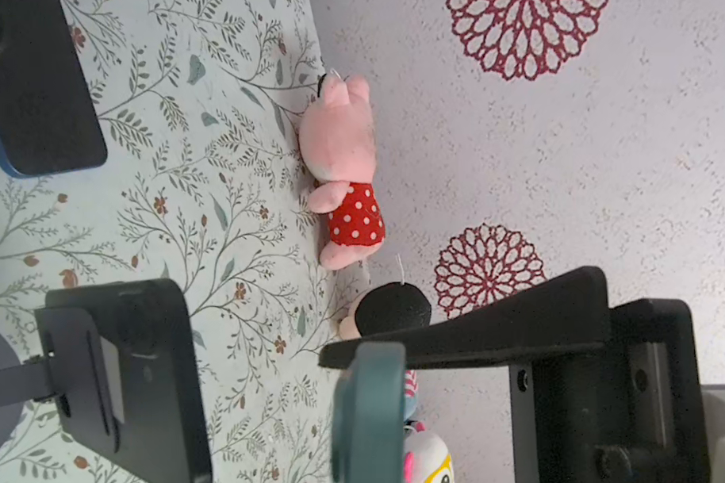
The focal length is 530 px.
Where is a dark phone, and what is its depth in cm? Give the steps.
Location: (136, 312)
Edges: (112, 284), (143, 479)
Apparent span = sqrt((143 - 112)^2 + (479 - 284)^2) = 197 px
Real span: about 6.8 cm
Distance = focal length * real span / apparent span = 530 * 6.8 / 197 = 18.3 cm
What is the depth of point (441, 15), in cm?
71.9
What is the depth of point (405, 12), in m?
0.73
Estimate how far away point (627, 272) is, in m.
0.76
